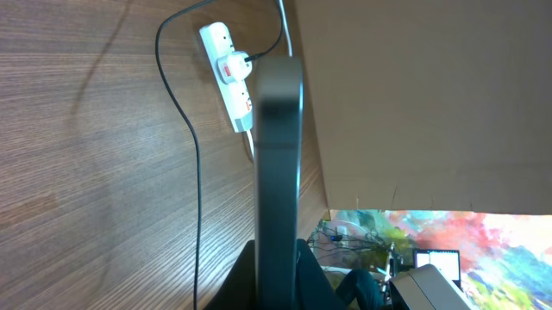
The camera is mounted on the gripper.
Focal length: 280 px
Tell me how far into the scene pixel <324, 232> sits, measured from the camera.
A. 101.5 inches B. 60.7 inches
A.
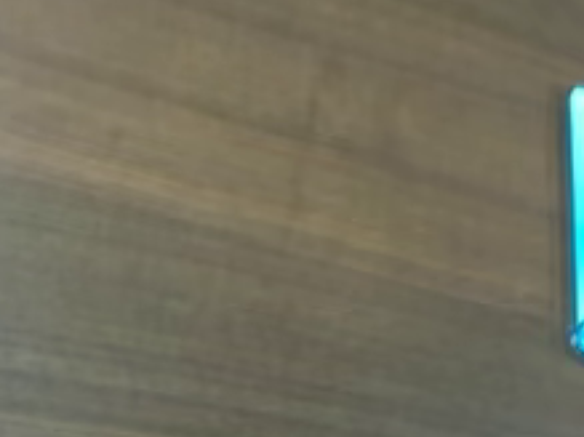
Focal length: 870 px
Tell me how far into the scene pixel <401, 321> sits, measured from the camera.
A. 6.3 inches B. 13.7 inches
B.
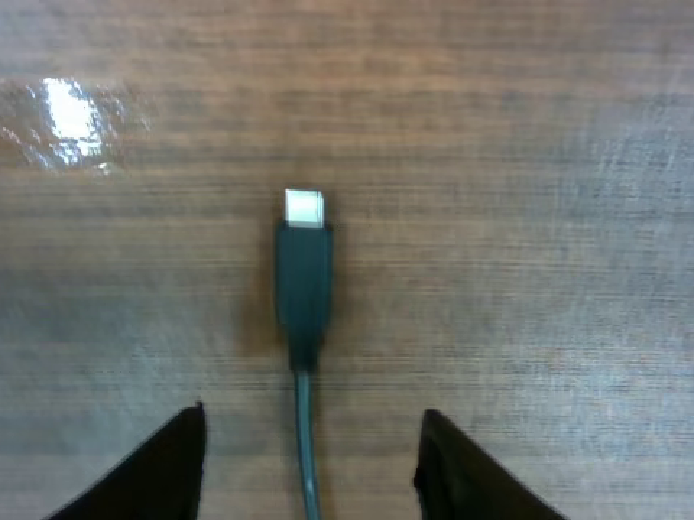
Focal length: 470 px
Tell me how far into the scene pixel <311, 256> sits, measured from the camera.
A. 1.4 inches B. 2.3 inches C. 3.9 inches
C.
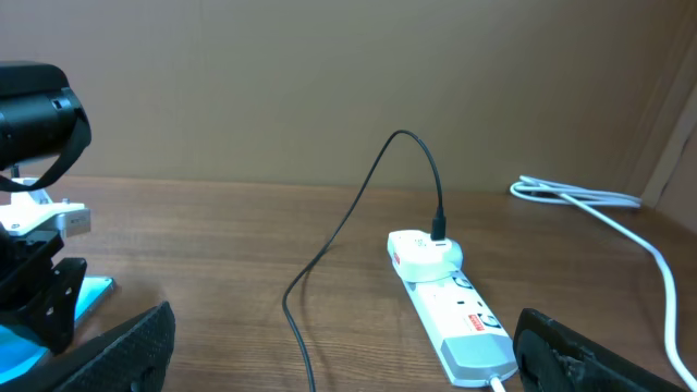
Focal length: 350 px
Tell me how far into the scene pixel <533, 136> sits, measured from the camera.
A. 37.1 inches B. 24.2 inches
B.
